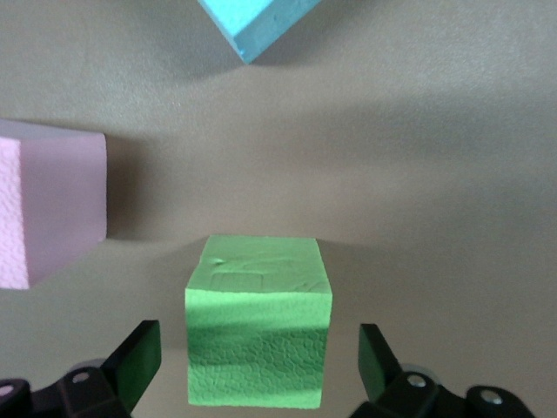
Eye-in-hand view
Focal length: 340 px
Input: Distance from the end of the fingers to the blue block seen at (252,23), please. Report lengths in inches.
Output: 5.4
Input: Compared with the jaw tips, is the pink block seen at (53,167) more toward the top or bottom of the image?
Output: top
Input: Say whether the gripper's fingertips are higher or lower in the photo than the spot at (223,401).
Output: higher
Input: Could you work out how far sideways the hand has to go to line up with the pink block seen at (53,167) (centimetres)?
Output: left: 8.3
